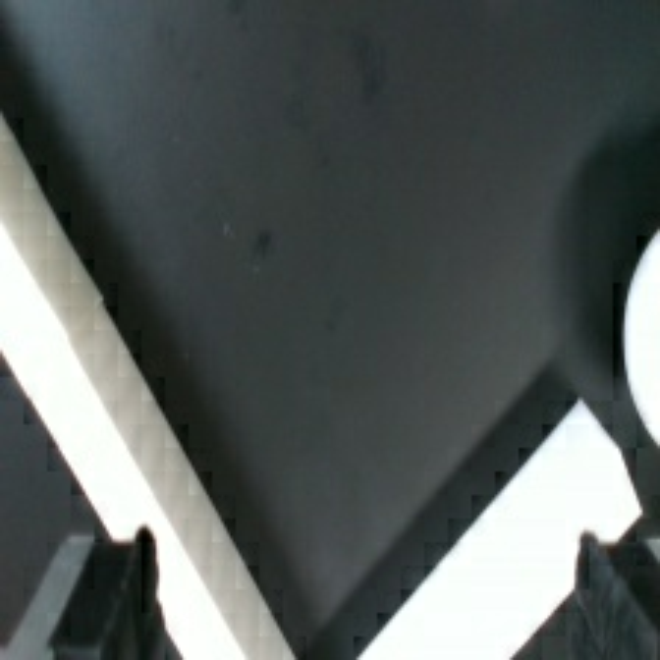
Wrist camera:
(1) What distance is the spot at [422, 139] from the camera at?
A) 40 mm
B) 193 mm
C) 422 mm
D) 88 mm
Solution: B
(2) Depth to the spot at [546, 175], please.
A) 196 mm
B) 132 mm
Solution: A
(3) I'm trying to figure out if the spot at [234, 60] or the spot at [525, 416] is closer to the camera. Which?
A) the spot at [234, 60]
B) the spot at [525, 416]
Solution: A
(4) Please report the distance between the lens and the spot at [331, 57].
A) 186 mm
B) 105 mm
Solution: A
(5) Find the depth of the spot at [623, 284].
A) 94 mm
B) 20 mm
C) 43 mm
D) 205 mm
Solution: D
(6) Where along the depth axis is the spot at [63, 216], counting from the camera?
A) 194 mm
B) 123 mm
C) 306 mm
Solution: A
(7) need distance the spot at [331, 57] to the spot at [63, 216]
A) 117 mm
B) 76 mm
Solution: A
